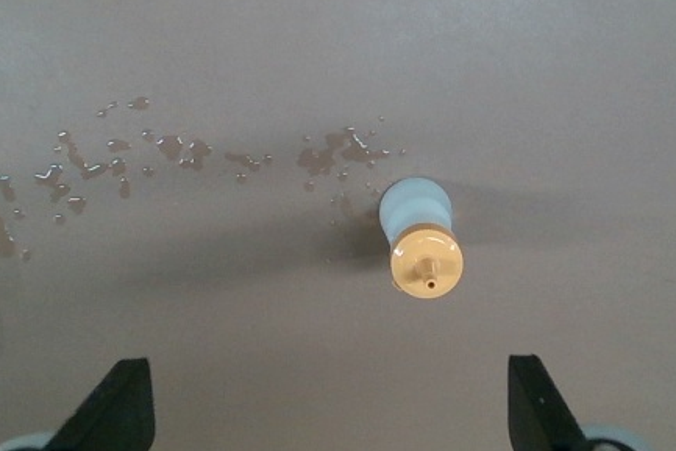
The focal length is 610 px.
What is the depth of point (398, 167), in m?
0.594
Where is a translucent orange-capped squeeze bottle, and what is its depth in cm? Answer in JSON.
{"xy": [416, 208], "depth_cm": 51.3}
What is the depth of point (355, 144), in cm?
59.2
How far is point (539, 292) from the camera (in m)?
0.610
